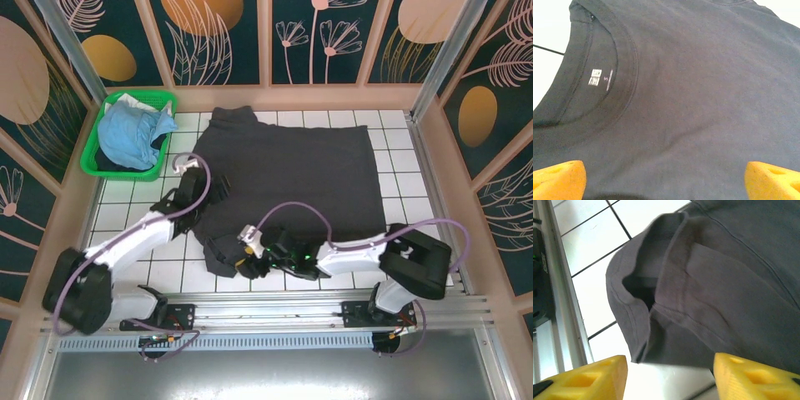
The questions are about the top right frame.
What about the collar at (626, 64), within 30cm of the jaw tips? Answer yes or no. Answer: Yes
